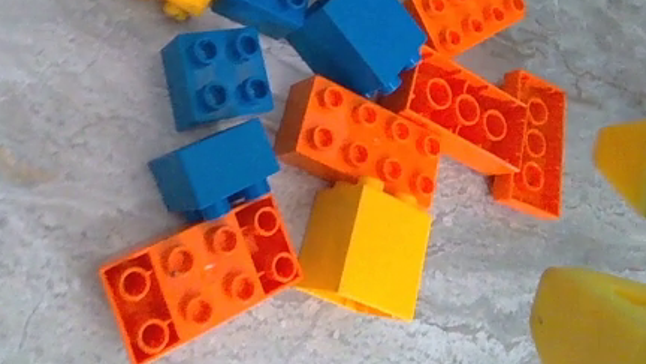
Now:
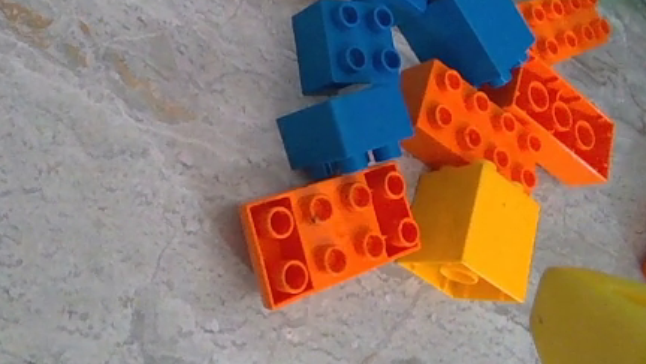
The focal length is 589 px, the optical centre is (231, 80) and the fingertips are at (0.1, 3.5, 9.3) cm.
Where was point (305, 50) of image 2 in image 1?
[174, 85]
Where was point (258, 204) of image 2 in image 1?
[113, 265]
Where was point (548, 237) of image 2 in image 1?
[466, 230]
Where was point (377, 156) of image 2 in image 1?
[246, 195]
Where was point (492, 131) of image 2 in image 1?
[384, 141]
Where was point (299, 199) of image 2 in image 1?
[159, 254]
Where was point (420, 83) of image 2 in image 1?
[304, 101]
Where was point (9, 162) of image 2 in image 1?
out of view
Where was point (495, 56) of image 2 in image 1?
[377, 66]
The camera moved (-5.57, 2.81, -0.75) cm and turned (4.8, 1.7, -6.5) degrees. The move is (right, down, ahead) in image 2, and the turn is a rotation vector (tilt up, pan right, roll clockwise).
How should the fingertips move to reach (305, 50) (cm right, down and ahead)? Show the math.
In image 1: (174, 85)
Lens distortion: small
Without the rotation = (174, 85) rotated by (-4.8, -1.7, 6.5) degrees = (153, 127)
Parallax in x = 153 - 305 = -152 px
Pixels from centre = 153 - 231 = -78 px
Depth = (focal length * move right - pixels from centre * move ahead) / parallax = (589 * (-5.57) - (-78) * (-0.75)) / (-152) = (-3280.73 - 58.5) / (-152) = -3339.23 / (-152) = 22.0 cm
Right of the camera = (x - centre x) * depth / focal length = (305 - 231) * 22.0 / 589 = 2.8 cm
Down from the camera = (y - centre y) * depth / focal length = (50 - 80) * 22.0 / 589 = -1.1 cm
From the fingertips = (right, down, depth) - fingertips = (2.8, -1.1, 22.0) - (0.1, 3.5, 9.3) = (2.7, -4.6, 12.7) cm
Would the fingertips close on that exact spot? no
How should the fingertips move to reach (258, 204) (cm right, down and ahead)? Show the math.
In image 1: (113, 265)
Lens distortion: small
Without the rotation = (113, 265) rotated by (-4.8, -1.7, 6.5) degrees = (67, 306)
Parallax in x = 67 - 258 = -191 px
Pixels from centre = 67 - 231 = -164 px
Depth = (focal length * move right - pixels from centre * move ahead) / parallax = (589 * (-5.57) - (-164) * (-0.75)) / (-191) = (-3280.73 - 123) / (-191) = -3403.73 / (-191) = 17.8 cm
Right of the camera = (x - centre x) * depth / focal length = (258 - 231) * 17.8 / 589 = 0.8 cm
Down from the camera = (y - centre y) * depth / focal length = (204 - 80) * 17.8 / 589 = 3.7 cm
From the fingertips = (right, down, depth) - fingertips = (0.8, 3.7, 17.8) - (0.1, 3.5, 9.3) = (0.7, 0.2, 8.5) cm
Would the fingertips close on that exact spot? no
